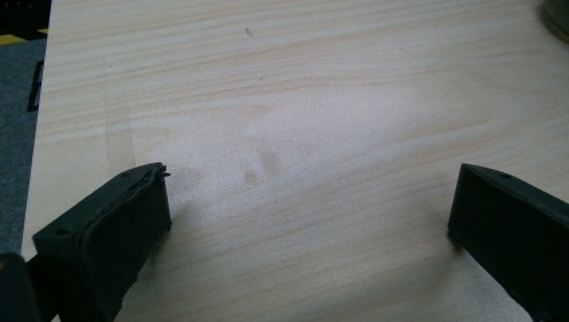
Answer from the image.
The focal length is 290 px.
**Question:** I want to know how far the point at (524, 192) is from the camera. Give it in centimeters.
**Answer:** 6.5 centimeters

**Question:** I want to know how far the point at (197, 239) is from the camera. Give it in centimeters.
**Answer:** 9.4 centimeters

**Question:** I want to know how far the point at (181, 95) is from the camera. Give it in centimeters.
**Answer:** 11.9 centimeters

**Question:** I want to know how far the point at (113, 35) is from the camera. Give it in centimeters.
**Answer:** 13.6 centimeters

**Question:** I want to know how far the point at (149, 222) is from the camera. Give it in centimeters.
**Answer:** 7.4 centimeters

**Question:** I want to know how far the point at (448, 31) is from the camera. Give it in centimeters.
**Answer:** 13.7 centimeters

